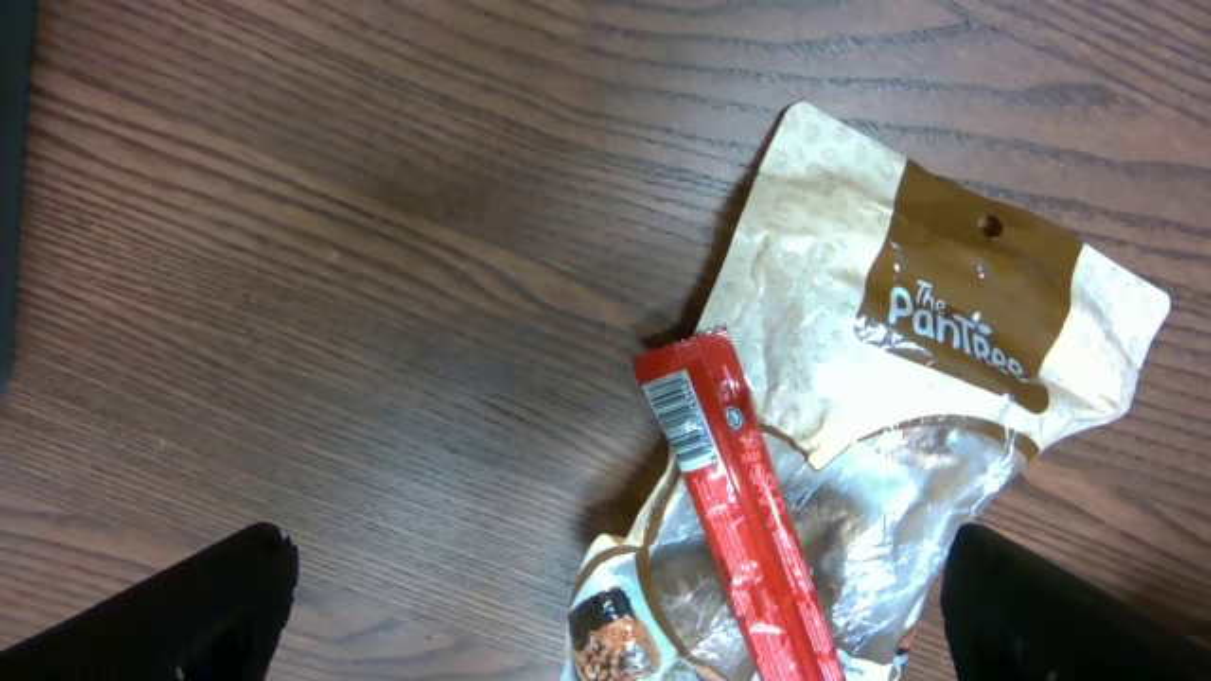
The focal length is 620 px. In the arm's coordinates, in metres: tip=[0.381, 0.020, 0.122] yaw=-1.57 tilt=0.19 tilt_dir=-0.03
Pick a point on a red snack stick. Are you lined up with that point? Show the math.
Red snack stick: at (691, 375)
Going straight down, the gripper lands at: (603, 342)
Gap right in the picture: about 0.029 m
Gap up in the picture: about -0.005 m
Picture right, in the arm's axes = (cos(yaw), sin(yaw)) = (cos(-1.57), sin(-1.57)) = (0.001, -1.000)
Picture up, in the arm's axes = (-sin(yaw), cos(yaw)) = (1.000, 0.001)
Move = gap right * picture right + gap up * picture up = 0.029 * (0.001, -1.000) + (-0.005) * (1.000, 0.001) = (-0.005, -0.029) m
Target = tip + move = (0.381, 0.020) + (-0.005, -0.029) = (0.376, -0.009) m
Length of the move = sqrt((-0.005)^2 + (-0.029)^2) = 0.029 m
Lined up (within 0.02 m)? 0.029 >= 0.02, so no
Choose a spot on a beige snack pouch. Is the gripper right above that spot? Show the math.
Beige snack pouch: at (943, 331)
Going straight down, the gripper lands at: (603, 342)
Gap right in the picture: about 0.107 m
Gap up in the picture: about 0.011 m
Picture right, in the arm's axes = (cos(yaw), sin(yaw)) = (cos(-1.57), sin(-1.57)) = (0.001, -1.000)
Picture up, in the arm's axes = (-sin(yaw), cos(yaw)) = (1.000, 0.001)
Move = gap right * picture right + gap up * picture up = 0.107 * (0.001, -1.000) + 0.011 * (1.000, 0.001) = (0.011, -0.107) m
Target = tip + move = (0.381, 0.020) + (0.011, -0.107) = (0.392, -0.087) m
Length of the move = sqrt(0.011^2 + (-0.107)^2) = 0.108 m
Lined up (within 0.02 m)? 0.108 >= 0.02, so no
